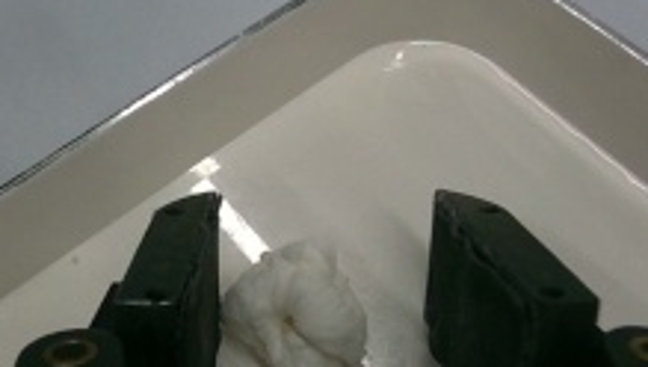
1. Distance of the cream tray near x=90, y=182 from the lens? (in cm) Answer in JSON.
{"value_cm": 11.5}
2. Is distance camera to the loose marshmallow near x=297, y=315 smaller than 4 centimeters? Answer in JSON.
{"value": false}
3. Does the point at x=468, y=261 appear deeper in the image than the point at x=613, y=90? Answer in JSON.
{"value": false}
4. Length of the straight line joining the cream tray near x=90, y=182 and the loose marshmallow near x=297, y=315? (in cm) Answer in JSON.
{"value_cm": 4.7}
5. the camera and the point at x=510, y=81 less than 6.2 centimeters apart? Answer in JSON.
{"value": false}
